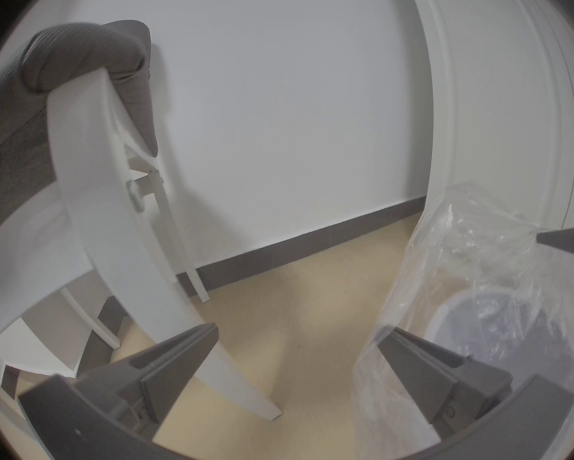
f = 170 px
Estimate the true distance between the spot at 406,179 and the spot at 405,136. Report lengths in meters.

Roughly 0.189 m

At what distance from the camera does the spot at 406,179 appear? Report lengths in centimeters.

Roughly 67.6 cm

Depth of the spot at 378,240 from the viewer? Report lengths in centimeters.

Roughly 64.7 cm

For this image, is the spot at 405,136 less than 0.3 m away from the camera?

No

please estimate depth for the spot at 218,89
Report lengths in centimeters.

Roughly 33.2 cm

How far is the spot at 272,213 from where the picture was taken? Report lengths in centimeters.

Roughly 51.3 cm

